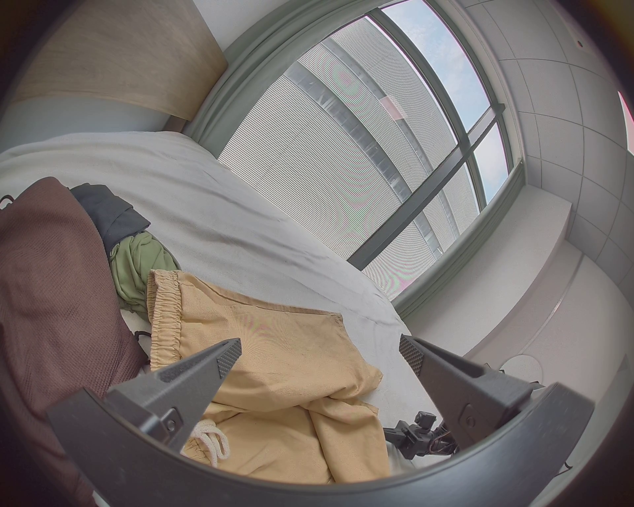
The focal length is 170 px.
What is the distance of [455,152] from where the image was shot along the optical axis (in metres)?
1.192

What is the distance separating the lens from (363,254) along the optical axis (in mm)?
1488

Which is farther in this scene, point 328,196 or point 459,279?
point 459,279

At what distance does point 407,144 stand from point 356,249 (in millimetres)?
1008

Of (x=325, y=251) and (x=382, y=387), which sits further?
(x=325, y=251)

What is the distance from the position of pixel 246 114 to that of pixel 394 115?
3.415 ft

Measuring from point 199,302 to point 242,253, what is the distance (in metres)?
0.251

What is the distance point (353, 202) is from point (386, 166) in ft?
1.304

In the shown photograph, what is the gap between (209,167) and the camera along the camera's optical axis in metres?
0.647

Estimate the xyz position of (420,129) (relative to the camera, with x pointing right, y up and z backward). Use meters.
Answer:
(0.858, 1.022, -1.086)

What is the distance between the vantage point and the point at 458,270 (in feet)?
5.487

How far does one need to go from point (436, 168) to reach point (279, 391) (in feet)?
6.148

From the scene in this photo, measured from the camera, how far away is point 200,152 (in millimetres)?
694

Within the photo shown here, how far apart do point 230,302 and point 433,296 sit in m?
2.216

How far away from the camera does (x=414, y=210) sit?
1308mm

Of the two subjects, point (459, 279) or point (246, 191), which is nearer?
point (246, 191)

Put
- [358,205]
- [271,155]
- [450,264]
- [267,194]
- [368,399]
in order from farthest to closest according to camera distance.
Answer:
[450,264]
[358,205]
[267,194]
[271,155]
[368,399]

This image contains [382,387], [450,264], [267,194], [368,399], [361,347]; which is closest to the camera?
[368,399]

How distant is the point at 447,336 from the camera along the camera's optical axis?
1458 mm

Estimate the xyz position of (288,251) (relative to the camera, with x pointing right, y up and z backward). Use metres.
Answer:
(-0.106, 0.008, -0.633)

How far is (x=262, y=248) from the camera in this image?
497mm

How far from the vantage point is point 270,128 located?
91.8 cm

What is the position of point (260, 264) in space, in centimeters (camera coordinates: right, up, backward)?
(-14.5, -2.9, -42.7)
